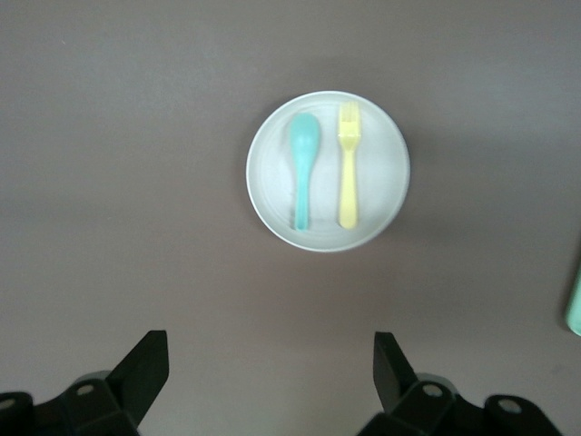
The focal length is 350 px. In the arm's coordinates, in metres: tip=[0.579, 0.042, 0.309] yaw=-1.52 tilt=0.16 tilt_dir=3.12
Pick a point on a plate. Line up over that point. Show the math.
Plate: pixel (382, 158)
Spot straight below the gripper: (287, 213)
Error right in the picture: about 0.120 m
Error up in the picture: about 0.068 m
Picture right, in the arm's axes = (cos(yaw), sin(yaw)) = (cos(-1.52), sin(-1.52)) = (0.051, -0.999)
Picture up, in the arm's axes = (-sin(yaw), cos(yaw)) = (0.999, 0.051)
Move = error right * picture right + error up * picture up = 0.120 * (0.051, -0.999) + 0.068 * (0.999, 0.051) = (0.074, -0.116) m
Target = tip + move = (0.579, 0.042) + (0.074, -0.116) = (0.653, -0.074) m
Length of the move = sqrt(0.074^2 + (-0.116)^2) = 0.138 m
Lined up already (within 0.02 m)? 0.138 >= 0.02, so no
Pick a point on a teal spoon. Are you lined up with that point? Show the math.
Teal spoon: pixel (305, 131)
Spot straight below the gripper: (287, 213)
Error right in the picture: about 0.023 m
Error up in the picture: about 0.103 m
Picture right, in the arm's axes = (cos(yaw), sin(yaw)) = (cos(-1.52), sin(-1.52)) = (0.051, -0.999)
Picture up, in the arm's axes = (-sin(yaw), cos(yaw)) = (0.999, 0.051)
Move = error right * picture right + error up * picture up = 0.023 * (0.051, -0.999) + 0.103 * (0.999, 0.051) = (0.104, -0.018) m
Target = tip + move = (0.579, 0.042) + (0.104, -0.018) = (0.683, 0.024) m
Length of the move = sqrt(0.104^2 + (-0.018)^2) = 0.106 m
Lined up (within 0.02 m)? 0.106 >= 0.02, so no
